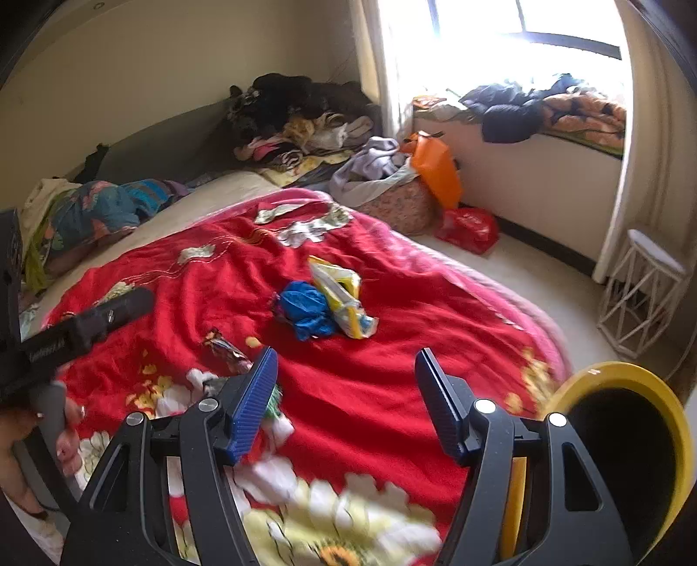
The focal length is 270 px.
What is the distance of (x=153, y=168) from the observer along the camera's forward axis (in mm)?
1514

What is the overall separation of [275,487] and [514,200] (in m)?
1.627

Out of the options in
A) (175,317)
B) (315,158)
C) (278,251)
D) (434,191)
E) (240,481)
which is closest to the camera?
(240,481)

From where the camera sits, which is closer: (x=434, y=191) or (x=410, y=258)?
(x=410, y=258)

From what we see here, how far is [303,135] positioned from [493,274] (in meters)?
1.368

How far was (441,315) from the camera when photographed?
0.286 metres

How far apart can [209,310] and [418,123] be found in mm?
1801

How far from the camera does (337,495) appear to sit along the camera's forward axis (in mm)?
155

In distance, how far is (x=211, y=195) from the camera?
116.9 centimetres

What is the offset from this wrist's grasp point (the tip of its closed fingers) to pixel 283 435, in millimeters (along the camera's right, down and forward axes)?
(-53, 85, 60)

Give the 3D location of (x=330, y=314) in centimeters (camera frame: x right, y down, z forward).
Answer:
(-1.8, 3.2, 30.3)

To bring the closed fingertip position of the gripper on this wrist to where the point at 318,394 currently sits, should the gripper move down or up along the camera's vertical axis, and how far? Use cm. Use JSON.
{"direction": "down", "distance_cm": 5.9}

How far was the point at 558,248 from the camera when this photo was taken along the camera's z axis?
112.6 centimetres

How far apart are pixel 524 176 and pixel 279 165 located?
4.758 feet

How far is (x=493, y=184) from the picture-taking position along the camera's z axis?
4.345ft

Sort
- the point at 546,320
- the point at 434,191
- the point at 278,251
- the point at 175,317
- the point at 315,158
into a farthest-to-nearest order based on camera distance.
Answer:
the point at 315,158, the point at 434,191, the point at 278,251, the point at 175,317, the point at 546,320

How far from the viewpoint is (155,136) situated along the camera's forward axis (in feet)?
4.801

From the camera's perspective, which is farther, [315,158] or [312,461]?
[315,158]

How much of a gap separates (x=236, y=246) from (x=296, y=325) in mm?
304

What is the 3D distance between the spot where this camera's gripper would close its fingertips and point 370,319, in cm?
17.7

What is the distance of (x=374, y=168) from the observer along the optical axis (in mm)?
1361

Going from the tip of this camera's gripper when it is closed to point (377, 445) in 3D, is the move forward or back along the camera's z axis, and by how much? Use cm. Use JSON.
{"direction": "forward", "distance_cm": 5.6}

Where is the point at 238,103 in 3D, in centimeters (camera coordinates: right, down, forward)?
(-73.2, -123.0, 138.7)

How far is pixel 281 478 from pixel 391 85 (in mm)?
1946

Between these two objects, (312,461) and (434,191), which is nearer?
(312,461)

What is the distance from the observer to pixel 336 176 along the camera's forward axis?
4.800ft

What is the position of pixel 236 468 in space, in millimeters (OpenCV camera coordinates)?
(-93, 154, 172)
